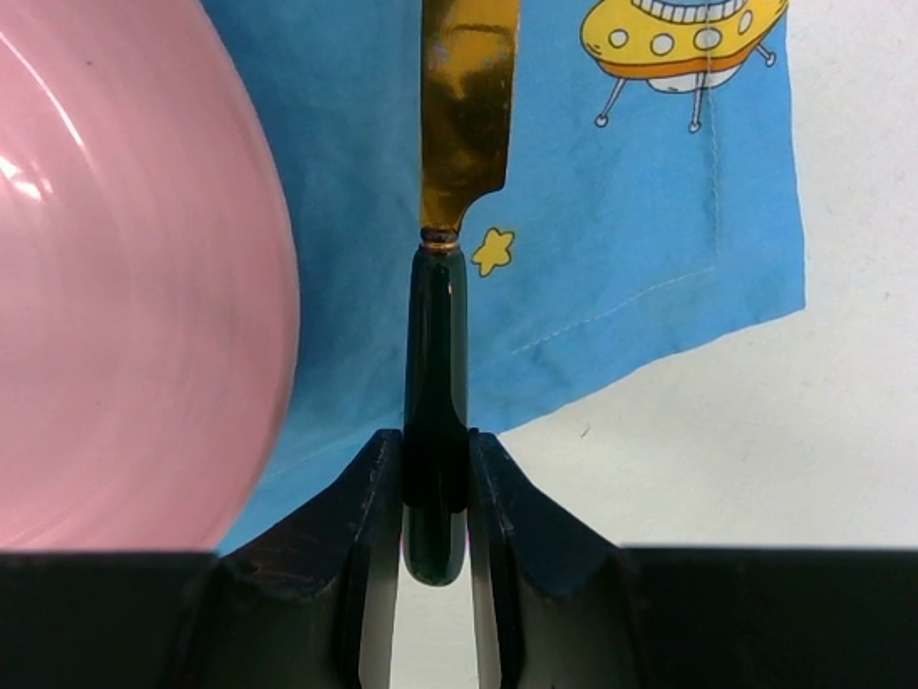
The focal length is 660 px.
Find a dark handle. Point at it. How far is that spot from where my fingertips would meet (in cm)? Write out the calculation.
Where the fingertips would meet: at (433, 443), depth ≈ 14.9 cm
Dark handle: at (436, 362), depth ≈ 12.7 cm
Ahead = object depth - fingertip depth = 12.7 - 14.9 = -2.2 cm
Right of the fingertips ≈ 0.1 cm
Down from the fingertips ≈ -1.8 cm
Straight-line distance = √(ahead² + right² + down²) = √((-2.2)² + 0.1² + (-1.8)²) = 2.8 cm
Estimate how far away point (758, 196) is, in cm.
17.9
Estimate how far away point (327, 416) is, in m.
0.17
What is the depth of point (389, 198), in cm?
14.2
